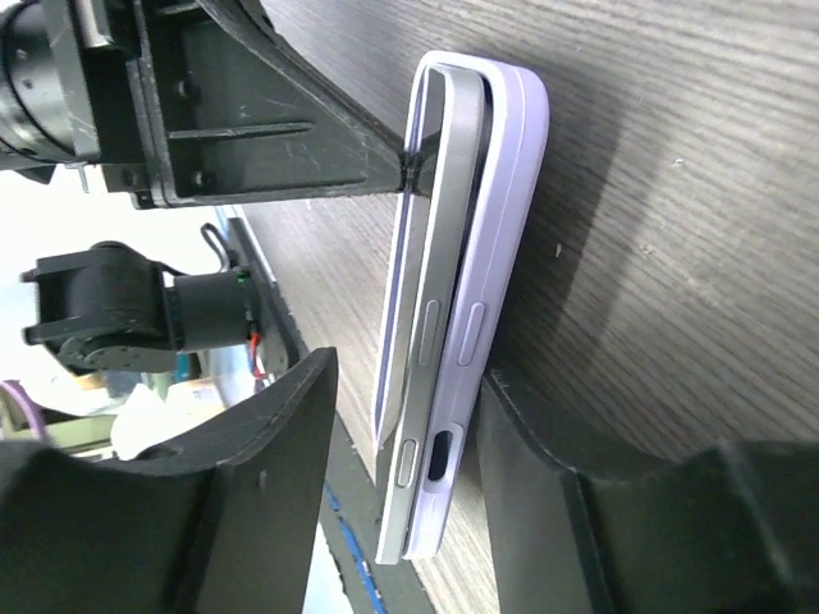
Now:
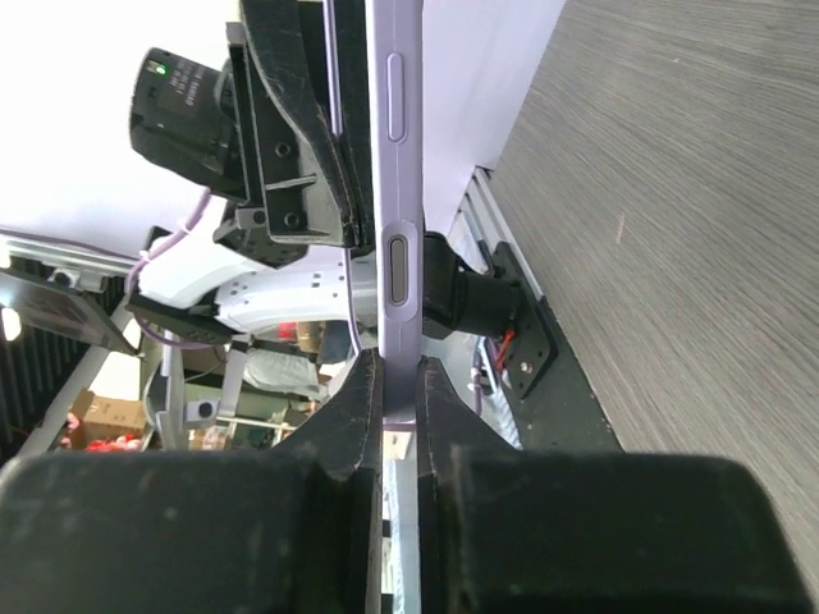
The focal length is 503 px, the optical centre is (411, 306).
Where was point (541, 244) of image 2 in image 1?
[261, 216]
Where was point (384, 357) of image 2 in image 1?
moved
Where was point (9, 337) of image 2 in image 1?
out of view
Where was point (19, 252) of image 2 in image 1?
out of view
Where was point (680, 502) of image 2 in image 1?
on the gripper
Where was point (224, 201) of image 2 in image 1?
out of view
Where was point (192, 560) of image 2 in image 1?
on the gripper
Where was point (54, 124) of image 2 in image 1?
out of view
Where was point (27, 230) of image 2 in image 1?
out of view
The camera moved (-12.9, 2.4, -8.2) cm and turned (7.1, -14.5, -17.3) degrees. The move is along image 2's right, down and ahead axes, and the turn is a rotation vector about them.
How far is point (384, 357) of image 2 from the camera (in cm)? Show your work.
Same point in image 1: it moved, so can't triangulate
Depth ≈ 13.0 cm
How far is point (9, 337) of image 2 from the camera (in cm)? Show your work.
Same point in image 1: out of view, so can't triangulate
Depth ≈ 313.0 cm
